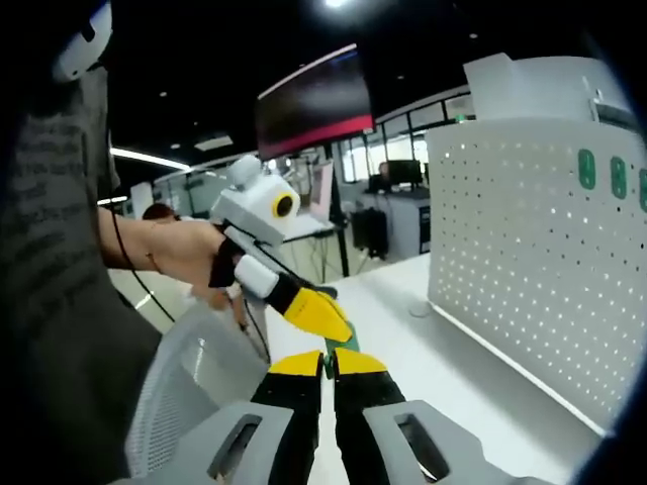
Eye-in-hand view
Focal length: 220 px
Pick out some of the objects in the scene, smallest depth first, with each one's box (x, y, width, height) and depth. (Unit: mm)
- large television screen: [256, 45, 118, 115], 597 mm
- black computer monitor: [387, 160, 36, 26], 2764 mm

